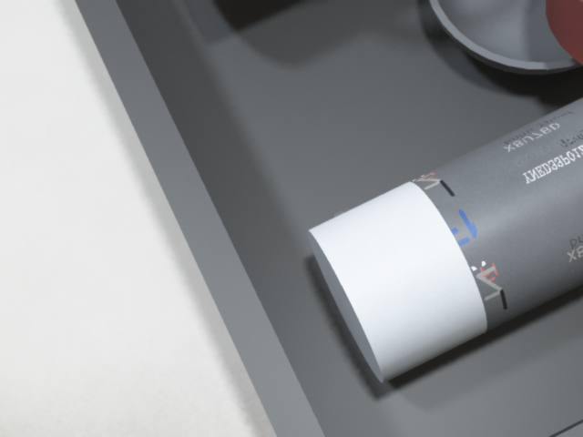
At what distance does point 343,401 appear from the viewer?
1.149ft

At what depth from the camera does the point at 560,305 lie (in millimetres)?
355

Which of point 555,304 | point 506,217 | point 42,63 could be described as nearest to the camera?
point 506,217

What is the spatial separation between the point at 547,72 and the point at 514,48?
1.23 inches

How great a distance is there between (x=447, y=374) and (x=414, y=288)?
63 mm

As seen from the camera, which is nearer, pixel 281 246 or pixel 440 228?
pixel 440 228

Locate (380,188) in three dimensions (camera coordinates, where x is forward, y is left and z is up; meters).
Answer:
(0.375, -0.036, 0.012)

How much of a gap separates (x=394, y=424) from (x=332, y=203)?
0.090 metres

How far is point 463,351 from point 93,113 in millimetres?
184

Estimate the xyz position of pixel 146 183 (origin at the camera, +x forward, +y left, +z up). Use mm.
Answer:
(387, 60, 15)

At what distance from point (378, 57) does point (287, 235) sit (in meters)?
0.086

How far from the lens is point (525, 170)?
31.1 centimetres

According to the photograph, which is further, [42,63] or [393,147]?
[42,63]

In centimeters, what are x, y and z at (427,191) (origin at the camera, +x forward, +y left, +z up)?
(31.6, -4.6, 0.9)

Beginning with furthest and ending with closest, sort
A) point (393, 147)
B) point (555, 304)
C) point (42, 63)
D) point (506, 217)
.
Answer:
point (42, 63) > point (393, 147) > point (555, 304) > point (506, 217)

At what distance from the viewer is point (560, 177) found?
0.308 meters

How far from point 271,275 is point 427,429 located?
8.4cm

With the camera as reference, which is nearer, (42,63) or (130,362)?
(130,362)

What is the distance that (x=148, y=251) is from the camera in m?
0.378

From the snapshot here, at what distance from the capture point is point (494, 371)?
350mm

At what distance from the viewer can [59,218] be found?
385mm

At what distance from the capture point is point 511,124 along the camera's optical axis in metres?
0.379

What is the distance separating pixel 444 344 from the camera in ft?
1.036
